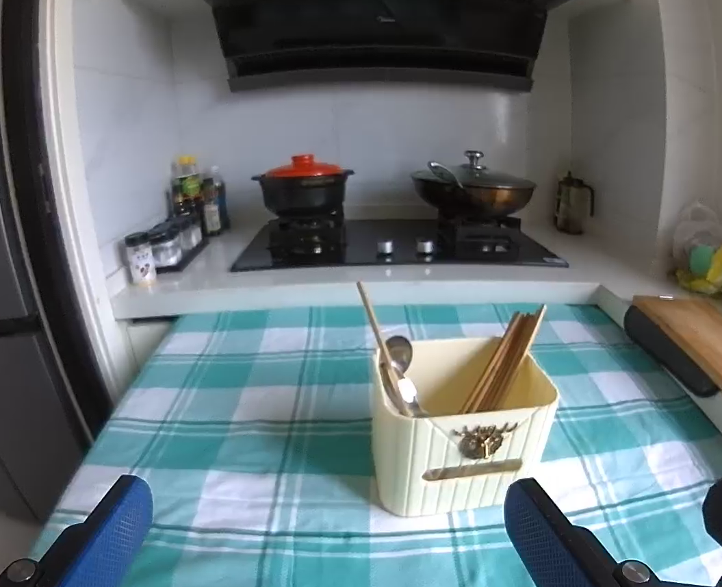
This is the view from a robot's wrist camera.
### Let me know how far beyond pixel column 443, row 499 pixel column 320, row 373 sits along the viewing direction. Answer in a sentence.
Relative to the camera, pixel column 320, row 373 is deeper than pixel column 443, row 499 by 24.9 cm.

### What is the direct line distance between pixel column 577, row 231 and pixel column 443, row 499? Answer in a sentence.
Between pixel column 577, row 231 and pixel column 443, row 499, the distance is 111.9 cm.

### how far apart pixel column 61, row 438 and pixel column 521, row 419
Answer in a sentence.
In the real scene, pixel column 61, row 438 and pixel column 521, row 419 are separated by 104.8 cm, point to point.

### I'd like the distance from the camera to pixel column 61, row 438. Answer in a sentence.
Measured from the camera, pixel column 61, row 438 is 82.5 cm away.

